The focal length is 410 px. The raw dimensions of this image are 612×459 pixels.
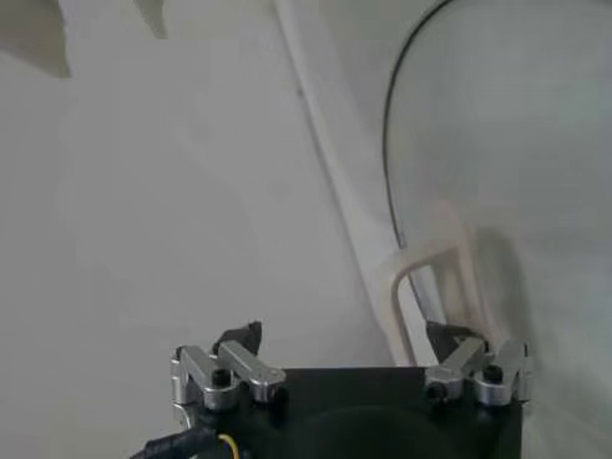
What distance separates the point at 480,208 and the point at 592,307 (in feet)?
0.24

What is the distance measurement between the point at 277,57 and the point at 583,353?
45.9 centimetres

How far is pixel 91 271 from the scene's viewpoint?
0.51 metres

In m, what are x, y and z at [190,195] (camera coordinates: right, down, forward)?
(-0.144, -0.043, 0.519)

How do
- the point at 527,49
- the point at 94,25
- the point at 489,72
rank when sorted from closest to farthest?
the point at 527,49
the point at 489,72
the point at 94,25

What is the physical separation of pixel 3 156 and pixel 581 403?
58.2 cm

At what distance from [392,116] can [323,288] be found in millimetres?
326

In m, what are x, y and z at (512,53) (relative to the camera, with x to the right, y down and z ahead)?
(0.080, -0.068, 0.155)

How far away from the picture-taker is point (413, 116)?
254 mm

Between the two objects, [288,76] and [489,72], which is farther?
[288,76]

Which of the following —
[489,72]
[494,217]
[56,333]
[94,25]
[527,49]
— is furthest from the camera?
[56,333]

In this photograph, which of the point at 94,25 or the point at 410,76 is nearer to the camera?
the point at 410,76

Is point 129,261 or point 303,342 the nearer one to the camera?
point 129,261

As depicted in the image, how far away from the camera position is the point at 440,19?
0.634 feet

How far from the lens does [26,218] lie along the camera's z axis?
49.1cm

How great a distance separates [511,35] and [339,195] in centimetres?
36.7

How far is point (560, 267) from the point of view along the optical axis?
17.1 centimetres

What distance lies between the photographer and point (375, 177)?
1.185ft

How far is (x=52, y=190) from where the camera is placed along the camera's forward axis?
0.49 meters

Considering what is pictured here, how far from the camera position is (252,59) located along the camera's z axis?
1.670ft

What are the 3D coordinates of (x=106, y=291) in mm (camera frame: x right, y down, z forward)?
(-248, 77, 518)

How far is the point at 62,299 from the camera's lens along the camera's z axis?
511 mm

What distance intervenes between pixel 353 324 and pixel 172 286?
0.828ft
